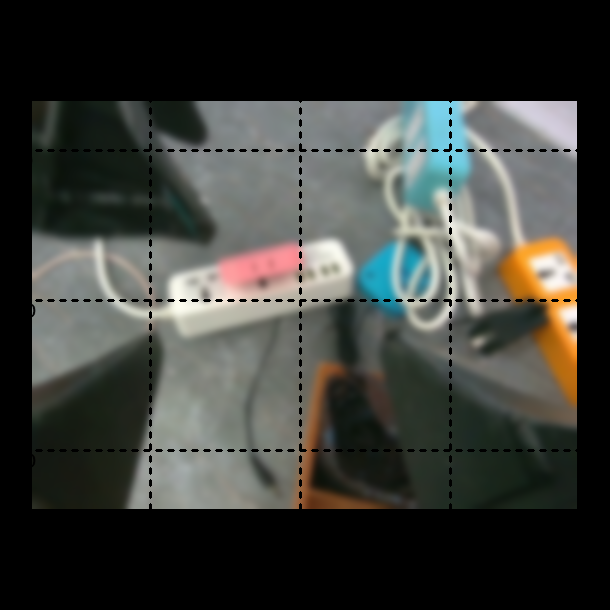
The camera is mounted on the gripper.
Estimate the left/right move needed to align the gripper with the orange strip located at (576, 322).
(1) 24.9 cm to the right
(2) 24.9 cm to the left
1
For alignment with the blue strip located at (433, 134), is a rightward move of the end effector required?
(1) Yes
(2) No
1
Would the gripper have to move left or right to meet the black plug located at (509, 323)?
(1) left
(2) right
2
